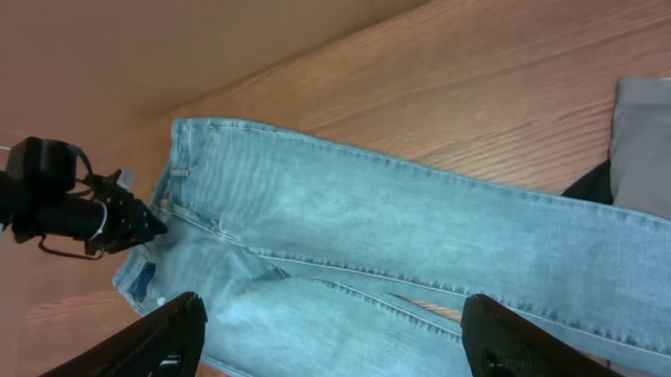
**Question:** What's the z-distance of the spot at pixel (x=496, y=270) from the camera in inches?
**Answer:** 16.8

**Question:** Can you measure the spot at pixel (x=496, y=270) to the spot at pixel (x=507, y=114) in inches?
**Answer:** 8.4

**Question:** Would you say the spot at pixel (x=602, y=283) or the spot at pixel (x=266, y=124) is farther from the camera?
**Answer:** spot at pixel (x=266, y=124)

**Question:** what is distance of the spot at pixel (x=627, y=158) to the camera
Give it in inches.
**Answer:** 15.0

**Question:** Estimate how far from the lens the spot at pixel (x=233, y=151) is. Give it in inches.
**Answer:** 25.8

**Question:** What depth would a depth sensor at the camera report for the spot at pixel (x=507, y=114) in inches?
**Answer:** 18.4

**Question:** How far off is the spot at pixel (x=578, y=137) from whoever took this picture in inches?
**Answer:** 16.8

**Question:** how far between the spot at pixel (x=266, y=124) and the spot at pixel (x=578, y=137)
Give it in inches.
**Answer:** 19.1

